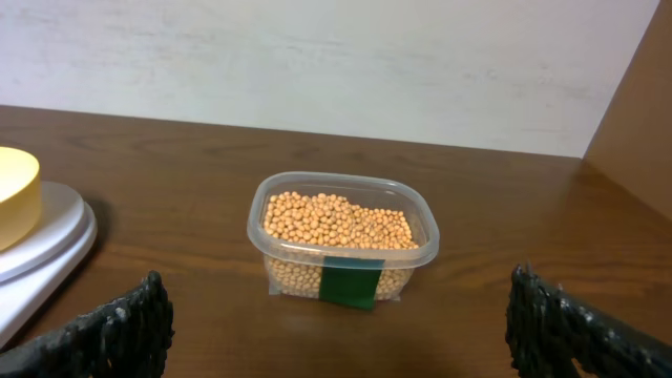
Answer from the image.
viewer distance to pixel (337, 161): 53.2 centimeters
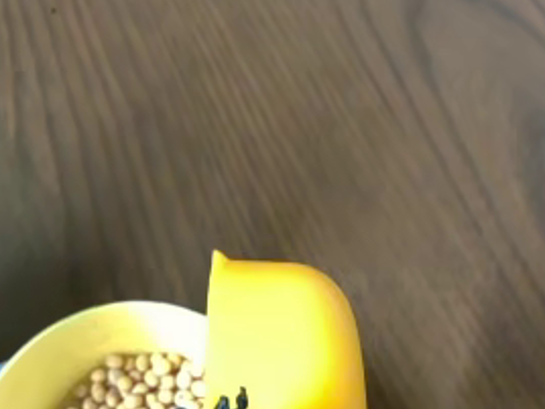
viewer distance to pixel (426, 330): 31.7 centimeters
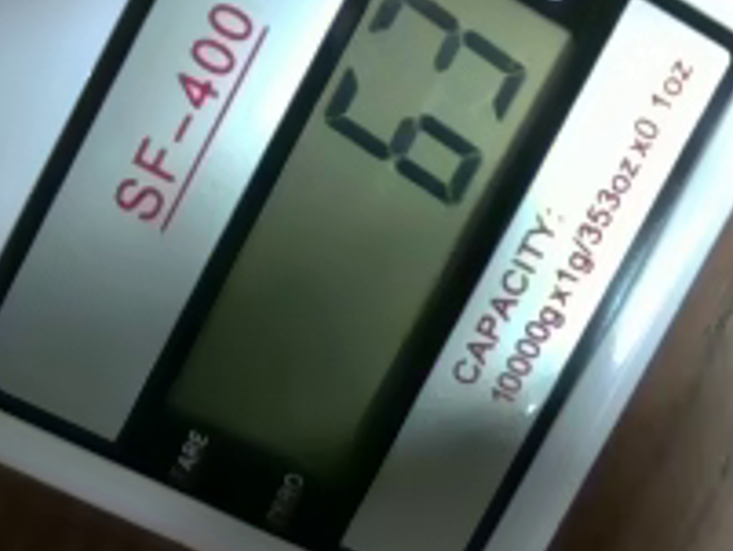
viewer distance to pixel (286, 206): 12.4 centimeters
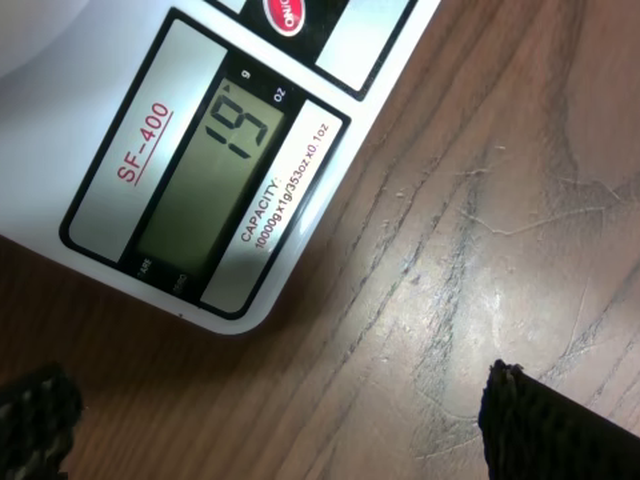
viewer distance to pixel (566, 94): 15.4 centimeters
